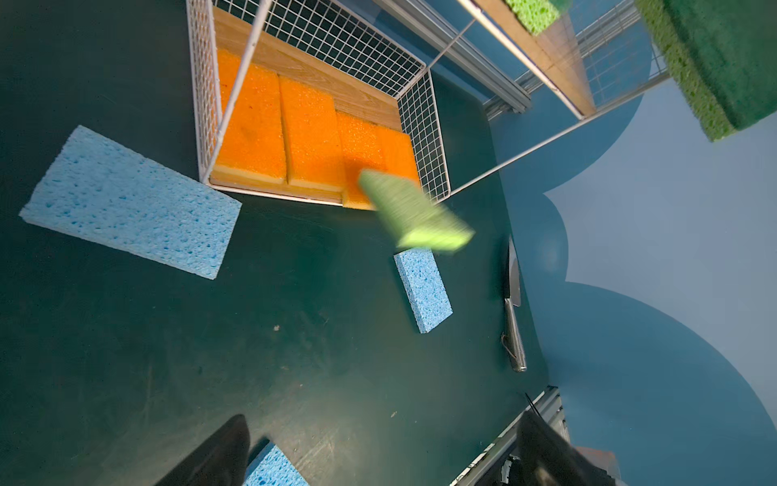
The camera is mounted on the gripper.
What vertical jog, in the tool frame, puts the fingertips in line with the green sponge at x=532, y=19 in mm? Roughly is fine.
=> up 132mm
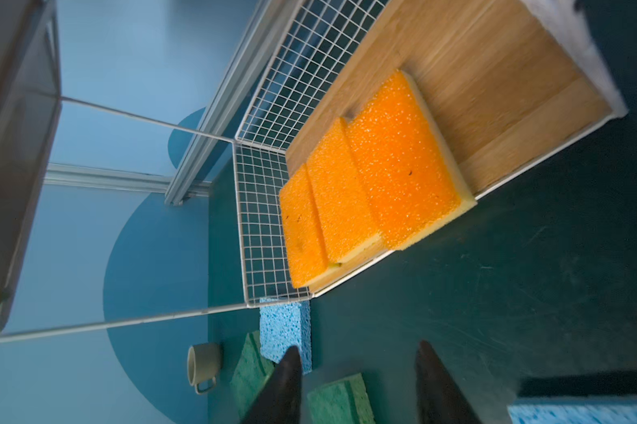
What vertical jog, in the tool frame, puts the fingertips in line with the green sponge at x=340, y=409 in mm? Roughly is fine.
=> down 175mm
